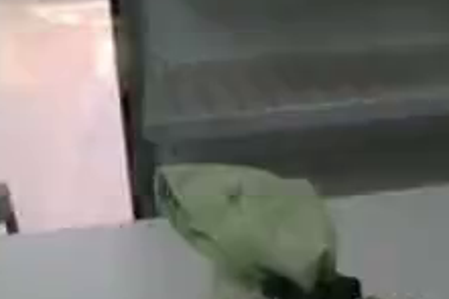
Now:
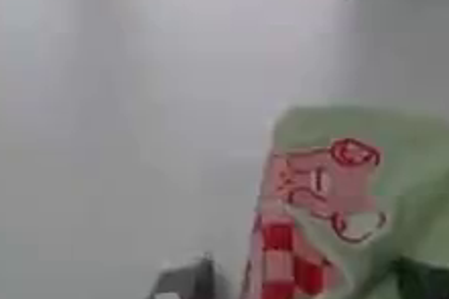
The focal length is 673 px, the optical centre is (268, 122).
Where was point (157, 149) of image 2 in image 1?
out of view
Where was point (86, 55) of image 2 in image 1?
out of view
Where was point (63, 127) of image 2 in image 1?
out of view
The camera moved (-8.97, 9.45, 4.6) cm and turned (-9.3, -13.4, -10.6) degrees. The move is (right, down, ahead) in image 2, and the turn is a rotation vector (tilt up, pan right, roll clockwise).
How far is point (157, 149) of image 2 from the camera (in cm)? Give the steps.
Same point in image 1: out of view, so can't triangulate
Estimated depth ~ 30.9 cm
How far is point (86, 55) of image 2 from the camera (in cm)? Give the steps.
Same point in image 1: out of view, so can't triangulate
Estimated depth ~ 41.4 cm
